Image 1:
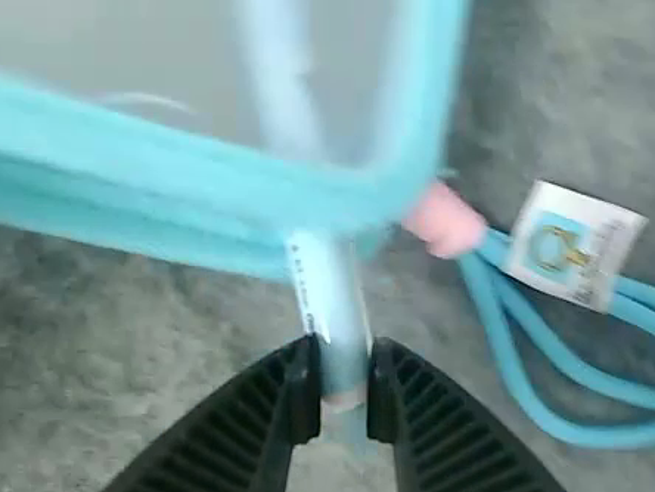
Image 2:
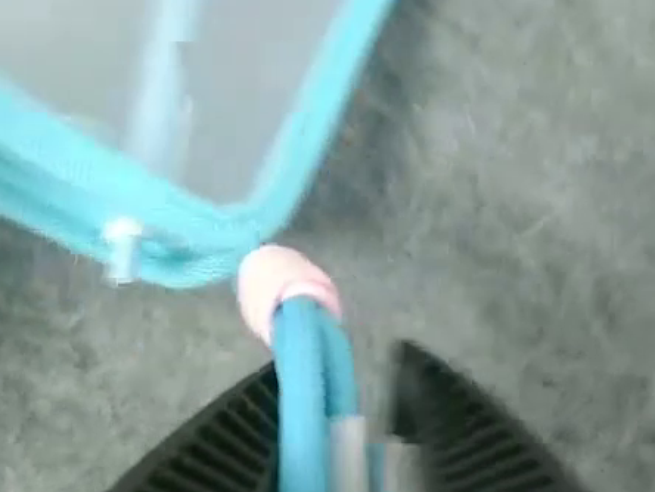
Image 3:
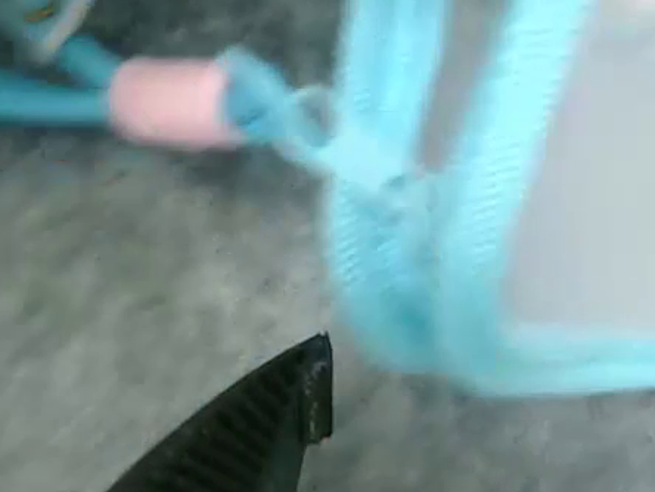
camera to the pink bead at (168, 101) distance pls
Approximately 5.9 inches.
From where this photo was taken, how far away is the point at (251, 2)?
Approximately 6.7 inches.
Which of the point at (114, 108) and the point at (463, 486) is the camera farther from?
The point at (463, 486).
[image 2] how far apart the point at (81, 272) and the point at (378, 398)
Approximately 4.6 inches.
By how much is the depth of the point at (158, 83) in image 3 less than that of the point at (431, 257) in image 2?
4.2 inches.
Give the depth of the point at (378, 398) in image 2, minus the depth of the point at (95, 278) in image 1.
2.5 inches.
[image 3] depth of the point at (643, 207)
Approximately 8.2 inches.
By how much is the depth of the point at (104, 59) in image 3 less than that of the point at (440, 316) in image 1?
1.0 inches.
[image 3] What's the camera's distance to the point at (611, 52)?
Approximately 8.0 inches.
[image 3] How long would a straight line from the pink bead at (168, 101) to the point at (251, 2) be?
Approximately 1.5 inches.
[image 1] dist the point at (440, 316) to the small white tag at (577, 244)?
Approximately 1.7 inches.
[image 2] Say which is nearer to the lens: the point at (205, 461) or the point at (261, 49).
The point at (205, 461).
